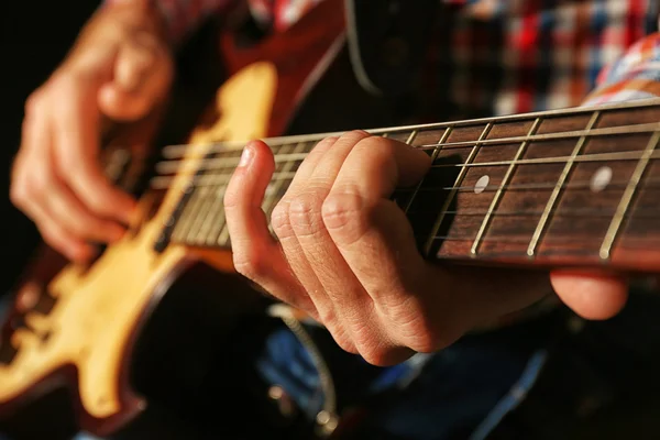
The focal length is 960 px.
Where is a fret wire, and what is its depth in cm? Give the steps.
Position in the image: (559, 187)
Opposite edges: (527, 254), (596, 111)
Apparent size = sqrt((596 - 527)^2 + (254 - 111)^2) = 159 px
Actual size: about 4.8 cm
Distance from the camera = focal length * actual size / apparent size = 960 * 4.8 / 159 = 29.0 cm
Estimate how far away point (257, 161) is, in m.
0.35
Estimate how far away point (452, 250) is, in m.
0.31
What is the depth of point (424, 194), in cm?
32.8
